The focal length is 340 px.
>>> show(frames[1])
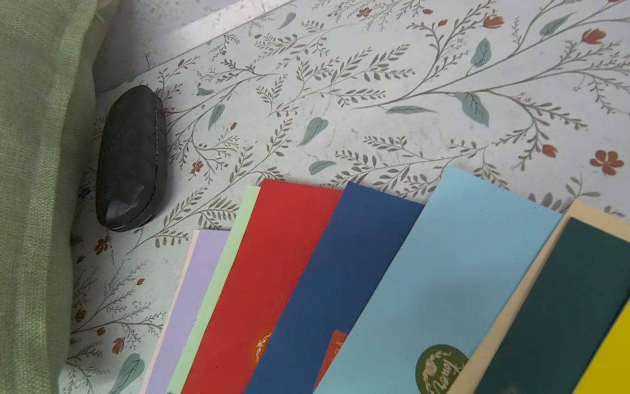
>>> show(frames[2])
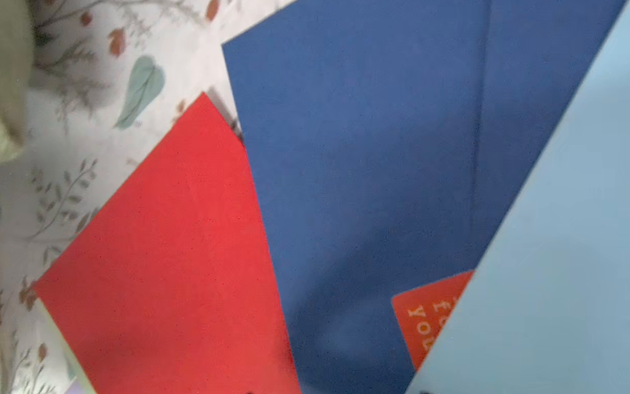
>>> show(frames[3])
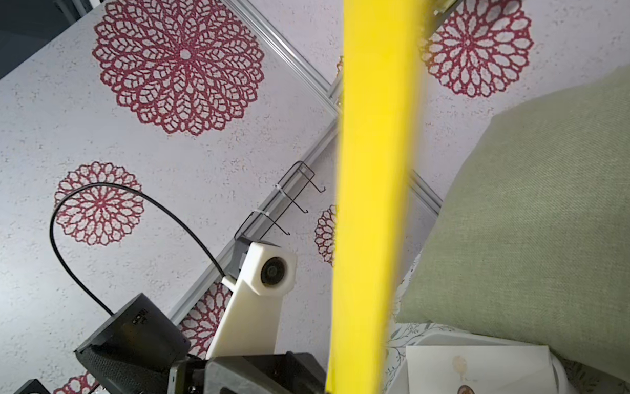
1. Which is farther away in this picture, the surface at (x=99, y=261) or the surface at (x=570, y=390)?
surface at (x=99, y=261)
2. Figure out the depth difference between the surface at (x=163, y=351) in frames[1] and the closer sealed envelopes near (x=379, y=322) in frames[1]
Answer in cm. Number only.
4.3
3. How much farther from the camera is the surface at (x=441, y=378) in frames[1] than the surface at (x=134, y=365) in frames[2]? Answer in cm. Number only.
2.9
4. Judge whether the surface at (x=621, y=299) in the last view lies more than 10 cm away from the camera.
Yes
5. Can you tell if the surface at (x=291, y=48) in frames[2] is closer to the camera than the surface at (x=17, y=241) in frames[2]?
Yes
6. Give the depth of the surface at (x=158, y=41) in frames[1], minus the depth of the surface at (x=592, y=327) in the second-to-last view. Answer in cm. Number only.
40.6
